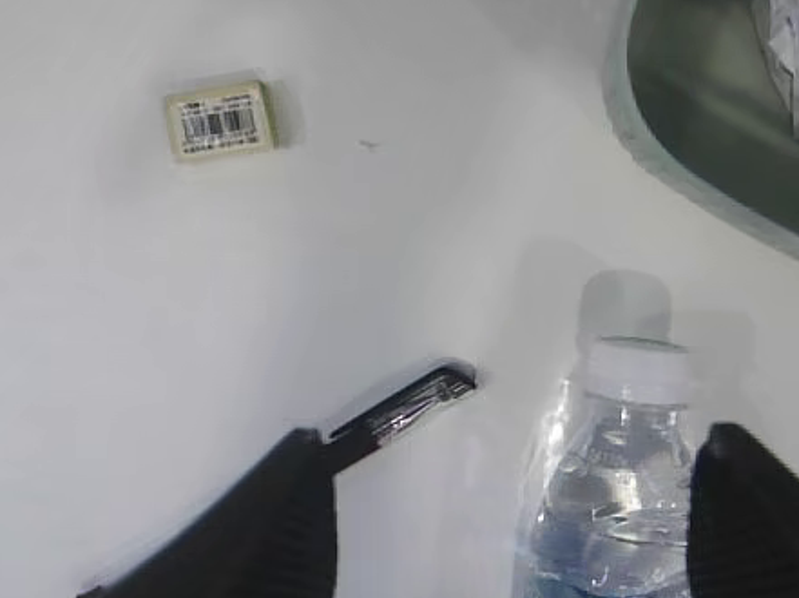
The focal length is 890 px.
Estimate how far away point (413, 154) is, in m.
0.30
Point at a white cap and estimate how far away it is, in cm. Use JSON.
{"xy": [629, 370], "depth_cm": 27.2}
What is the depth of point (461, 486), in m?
0.31
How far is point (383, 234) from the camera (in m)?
0.30
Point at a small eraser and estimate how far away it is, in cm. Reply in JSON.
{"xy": [214, 122], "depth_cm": 29.0}
